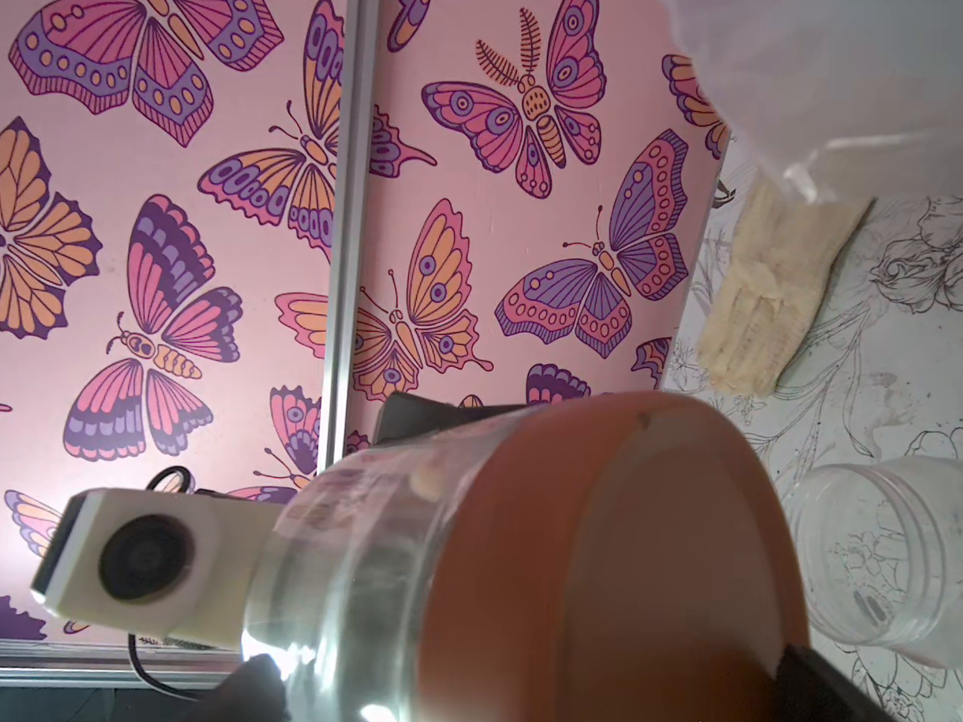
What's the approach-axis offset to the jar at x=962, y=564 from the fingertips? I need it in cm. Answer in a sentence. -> Along the gripper's pointing direction, the jar at x=962, y=564 lies ahead of the fingertips by 6.6 centimeters.
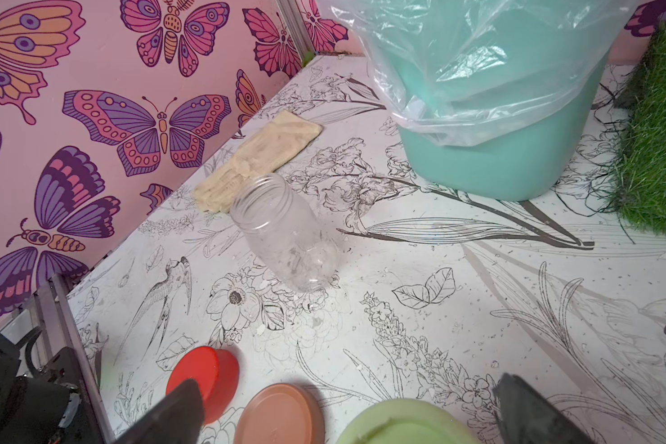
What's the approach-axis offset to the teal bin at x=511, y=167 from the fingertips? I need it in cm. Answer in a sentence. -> Along the gripper's pointing direction, the teal bin at x=511, y=167 lies ahead of the fingertips by 22.7 centimeters.
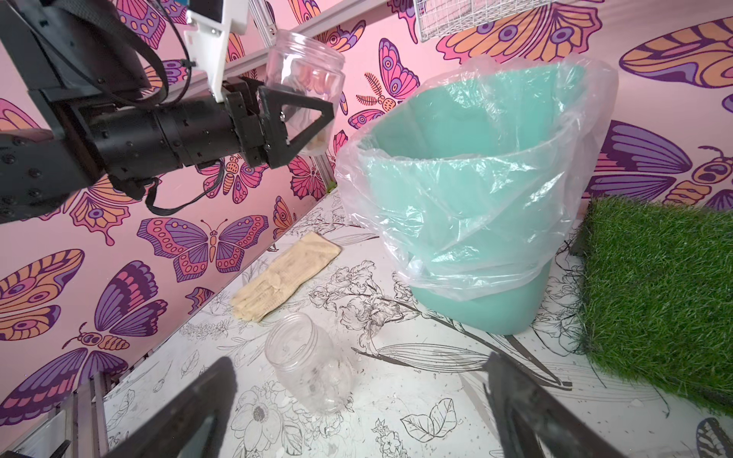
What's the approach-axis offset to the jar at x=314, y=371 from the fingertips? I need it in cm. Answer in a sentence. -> Along the gripper's pointing direction, the jar at x=314, y=371 lies ahead of the fingertips by 13.3 centimeters.
